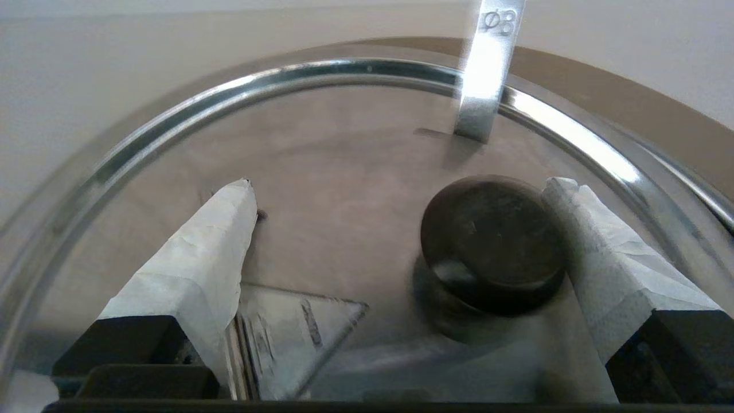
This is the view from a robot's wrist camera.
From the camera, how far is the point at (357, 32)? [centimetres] 22.6
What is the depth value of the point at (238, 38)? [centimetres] 22.1
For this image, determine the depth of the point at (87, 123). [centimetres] 18.7
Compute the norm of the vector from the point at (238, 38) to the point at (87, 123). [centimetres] 9.4
